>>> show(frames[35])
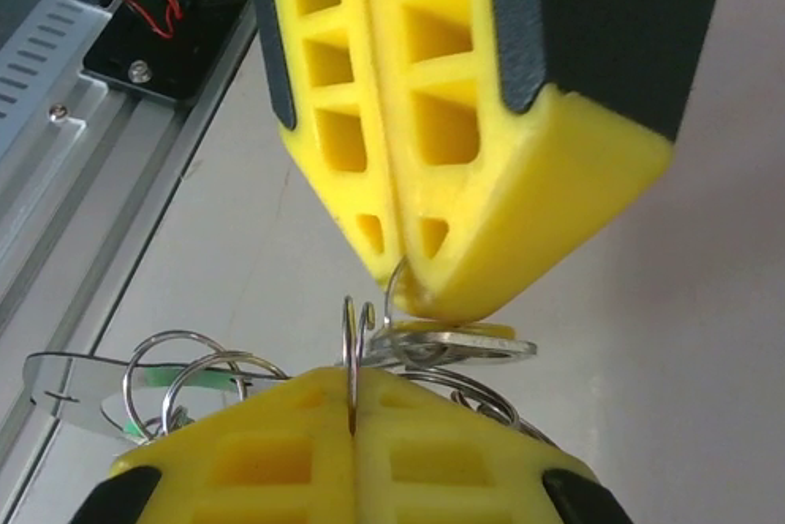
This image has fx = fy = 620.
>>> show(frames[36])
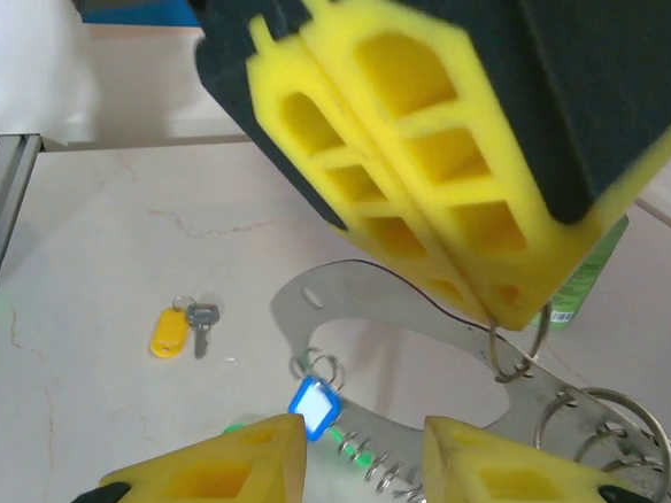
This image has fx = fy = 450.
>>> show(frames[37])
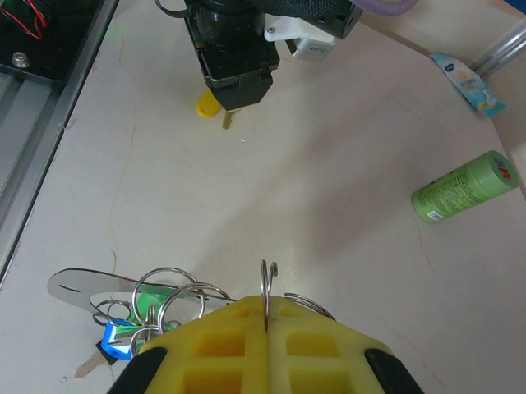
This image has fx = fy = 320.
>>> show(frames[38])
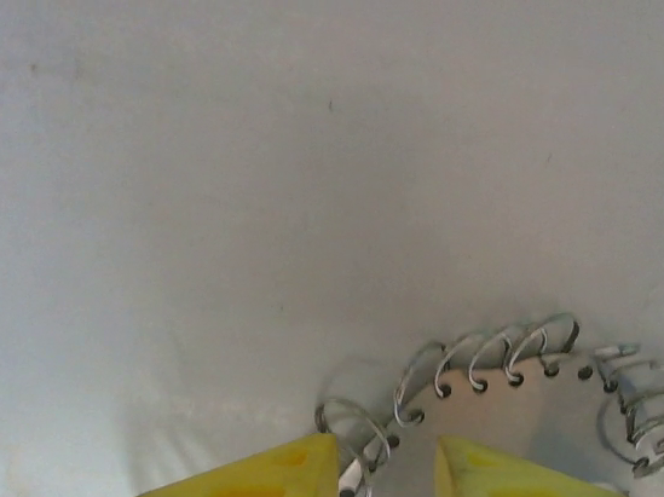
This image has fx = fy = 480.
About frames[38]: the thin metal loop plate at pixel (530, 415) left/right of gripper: right
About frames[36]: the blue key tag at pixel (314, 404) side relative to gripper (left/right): left
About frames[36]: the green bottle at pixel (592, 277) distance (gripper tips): 30.9 cm
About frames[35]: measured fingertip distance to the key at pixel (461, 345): 1.8 cm
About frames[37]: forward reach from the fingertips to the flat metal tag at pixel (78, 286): 10.4 cm
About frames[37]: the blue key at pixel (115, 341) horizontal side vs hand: left
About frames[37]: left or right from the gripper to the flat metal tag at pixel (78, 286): left
